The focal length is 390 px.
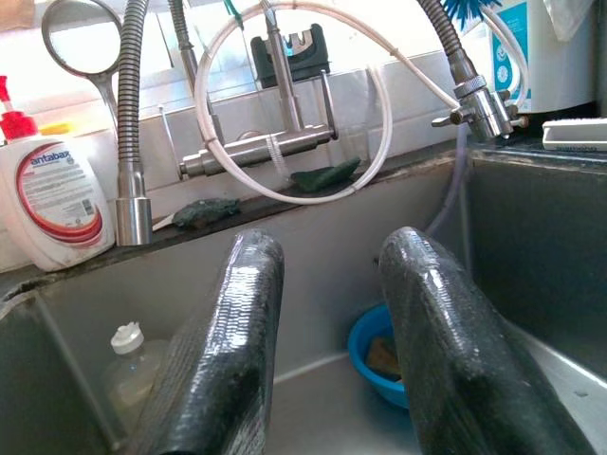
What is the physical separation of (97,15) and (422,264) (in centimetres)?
46.0

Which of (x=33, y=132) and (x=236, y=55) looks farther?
(x=236, y=55)

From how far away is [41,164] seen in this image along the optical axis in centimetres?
36.3

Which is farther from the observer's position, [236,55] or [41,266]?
[236,55]

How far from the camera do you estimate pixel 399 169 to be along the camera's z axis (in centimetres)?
46.4

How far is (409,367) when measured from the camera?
8.0cm

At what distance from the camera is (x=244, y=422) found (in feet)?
0.18

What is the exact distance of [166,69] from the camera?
474 mm

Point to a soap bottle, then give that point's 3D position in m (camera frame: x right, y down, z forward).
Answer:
[52,204], at (-0.252, -0.021, 0.370)

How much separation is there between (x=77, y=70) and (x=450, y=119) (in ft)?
1.27

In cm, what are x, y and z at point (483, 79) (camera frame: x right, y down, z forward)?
(14.3, -11.8, 30.0)

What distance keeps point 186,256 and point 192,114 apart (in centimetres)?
16.2

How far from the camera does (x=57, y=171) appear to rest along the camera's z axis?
0.37 meters

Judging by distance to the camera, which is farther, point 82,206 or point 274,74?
point 274,74

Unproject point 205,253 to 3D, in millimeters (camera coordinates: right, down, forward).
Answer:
(-110, 31, 409)

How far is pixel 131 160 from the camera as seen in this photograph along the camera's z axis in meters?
0.26

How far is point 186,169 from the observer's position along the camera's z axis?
0.40 metres

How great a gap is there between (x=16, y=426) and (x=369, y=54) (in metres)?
0.52
